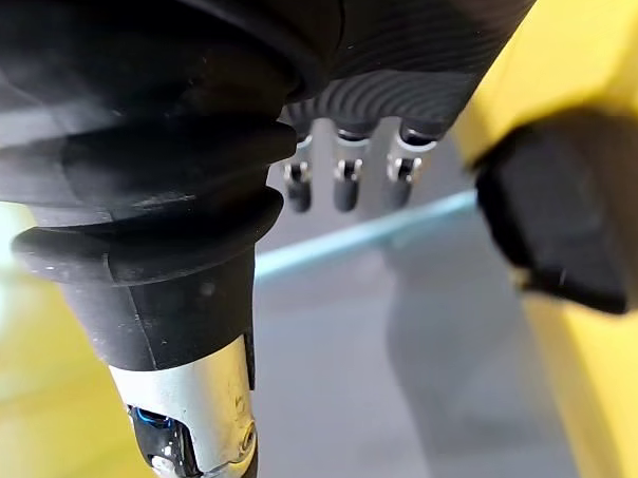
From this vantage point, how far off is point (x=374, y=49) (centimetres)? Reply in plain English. Point (x=374, y=49) appears at a camera distance of 6.9 centimetres.
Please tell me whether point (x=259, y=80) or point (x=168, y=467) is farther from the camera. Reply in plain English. Out of point (x=259, y=80) and point (x=168, y=467), the one further from the camera is point (x=168, y=467).
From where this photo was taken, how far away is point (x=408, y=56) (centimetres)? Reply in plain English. From the lens, point (x=408, y=56) is about 7.4 centimetres away.
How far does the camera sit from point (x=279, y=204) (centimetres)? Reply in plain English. From where the picture was taken, point (x=279, y=204) is about 7.4 centimetres away.
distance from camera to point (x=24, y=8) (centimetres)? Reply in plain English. Point (x=24, y=8) sits 3.7 centimetres from the camera.
